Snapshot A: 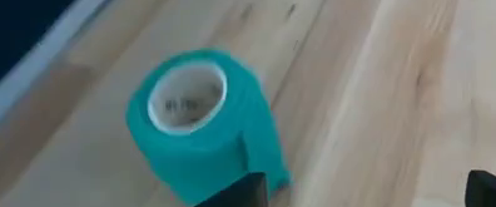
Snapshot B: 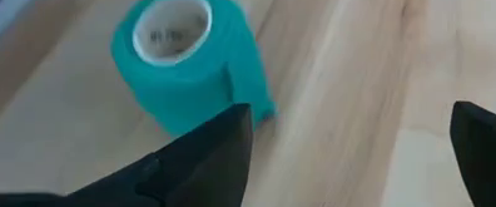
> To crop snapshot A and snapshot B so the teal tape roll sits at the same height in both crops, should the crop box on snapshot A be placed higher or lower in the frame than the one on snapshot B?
Lower.
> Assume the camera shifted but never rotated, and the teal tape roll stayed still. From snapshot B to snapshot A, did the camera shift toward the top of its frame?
Yes.
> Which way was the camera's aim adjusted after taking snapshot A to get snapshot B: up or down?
Down.
